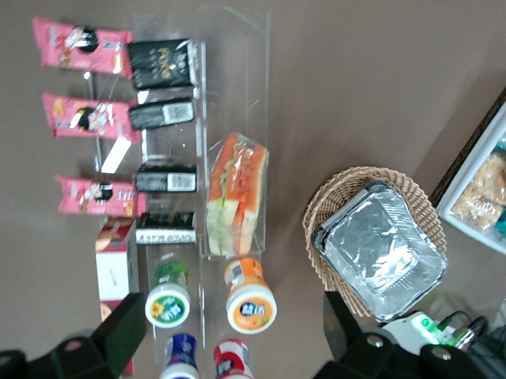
How far would the fingers have to move in a straight line to touch the wicker basket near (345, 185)? Measure in cm. Roughly is fine. Tell me briefly.

Roughly 41 cm.

